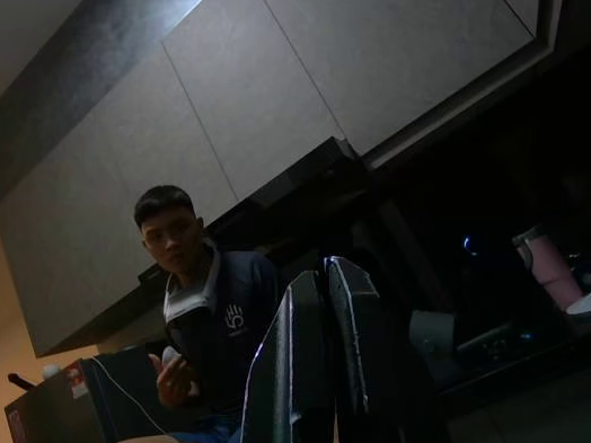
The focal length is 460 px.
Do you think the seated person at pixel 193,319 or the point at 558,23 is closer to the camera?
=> The closer one is the point at 558,23.
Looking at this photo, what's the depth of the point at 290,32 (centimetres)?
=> 139.7 centimetres from the camera.
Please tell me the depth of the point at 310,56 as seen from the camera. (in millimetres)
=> Roughly 1363 millimetres from the viewpoint.
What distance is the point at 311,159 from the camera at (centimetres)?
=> 125.0 centimetres, roughly.
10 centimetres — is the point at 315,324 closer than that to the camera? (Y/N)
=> Y
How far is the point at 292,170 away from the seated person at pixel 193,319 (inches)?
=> roughly 19.1 inches
